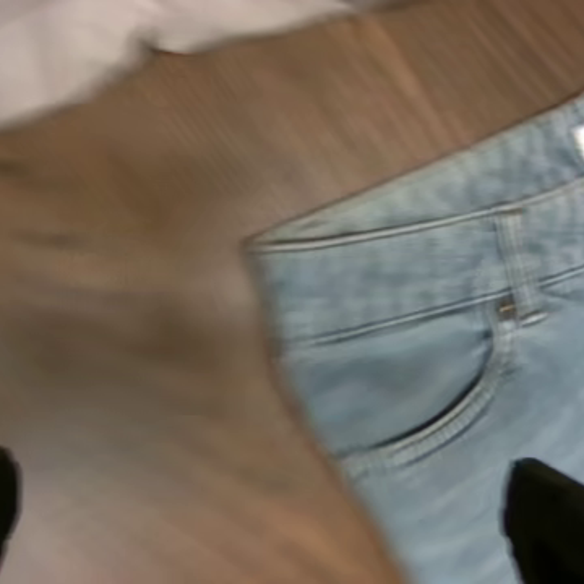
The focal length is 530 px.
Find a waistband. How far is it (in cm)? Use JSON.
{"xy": [386, 258], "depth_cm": 23.6}
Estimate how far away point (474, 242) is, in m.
0.241
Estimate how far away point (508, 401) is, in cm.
24.8
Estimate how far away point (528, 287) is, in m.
0.245
